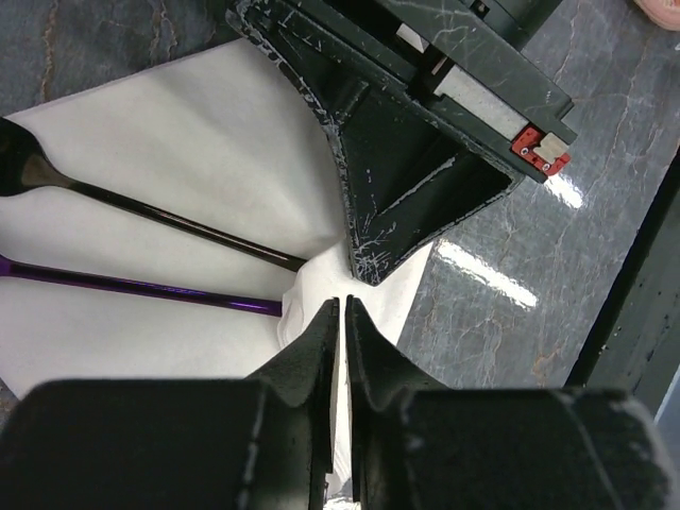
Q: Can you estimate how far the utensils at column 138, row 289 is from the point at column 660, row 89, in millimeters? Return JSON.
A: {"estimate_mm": 336}
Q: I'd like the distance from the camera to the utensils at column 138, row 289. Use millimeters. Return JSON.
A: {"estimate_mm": 150}
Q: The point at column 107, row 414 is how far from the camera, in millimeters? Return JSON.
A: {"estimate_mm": 33}
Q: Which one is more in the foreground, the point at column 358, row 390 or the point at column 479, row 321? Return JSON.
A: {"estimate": "point at column 358, row 390"}
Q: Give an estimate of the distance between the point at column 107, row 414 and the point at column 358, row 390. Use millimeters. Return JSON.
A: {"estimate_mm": 47}
